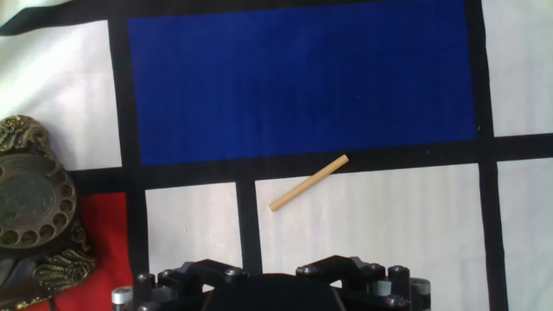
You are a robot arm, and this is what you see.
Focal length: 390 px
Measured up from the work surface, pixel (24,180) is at 8 cm.
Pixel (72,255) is 4 cm above the work surface.
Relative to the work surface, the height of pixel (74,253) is 4 cm.
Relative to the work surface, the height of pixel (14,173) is 8 cm.
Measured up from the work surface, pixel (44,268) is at 5 cm.
